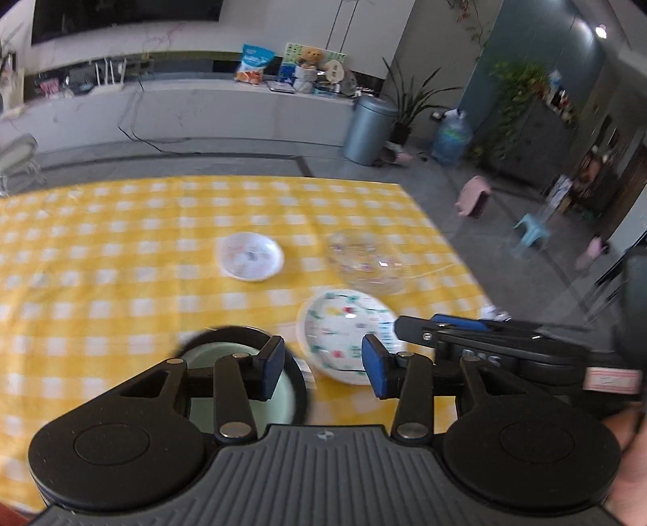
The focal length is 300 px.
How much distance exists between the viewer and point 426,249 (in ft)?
1.880

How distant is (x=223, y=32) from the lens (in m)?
1.239

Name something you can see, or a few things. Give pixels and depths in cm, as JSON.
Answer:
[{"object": "grey bin", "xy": [370, 130], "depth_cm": 156.4}, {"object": "yellow checked tablecloth", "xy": [121, 251], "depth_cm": 37.4}, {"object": "pale green bowl", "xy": [202, 356], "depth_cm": 22.7}, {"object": "dark bowl", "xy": [301, 401], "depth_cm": 22.2}]

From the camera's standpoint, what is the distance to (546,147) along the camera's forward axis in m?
2.262

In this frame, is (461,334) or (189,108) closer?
(461,334)

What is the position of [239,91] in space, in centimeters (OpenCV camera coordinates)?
(-45.1, -95.2, 136.1)

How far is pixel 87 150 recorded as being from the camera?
1176 millimetres

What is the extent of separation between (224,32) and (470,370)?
189.4 cm

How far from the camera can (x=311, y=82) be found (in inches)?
60.71

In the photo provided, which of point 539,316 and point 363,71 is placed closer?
point 539,316

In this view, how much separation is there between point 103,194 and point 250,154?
1127 millimetres

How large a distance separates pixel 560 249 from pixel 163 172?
9.093 ft

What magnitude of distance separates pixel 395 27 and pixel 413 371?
2169 mm

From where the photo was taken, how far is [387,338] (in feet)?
1.284

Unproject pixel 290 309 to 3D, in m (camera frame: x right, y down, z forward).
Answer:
(-0.044, 0.051, 0.394)

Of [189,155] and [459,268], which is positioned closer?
[459,268]

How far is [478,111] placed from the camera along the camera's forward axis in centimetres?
213.1

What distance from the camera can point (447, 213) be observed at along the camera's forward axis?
1.602 m
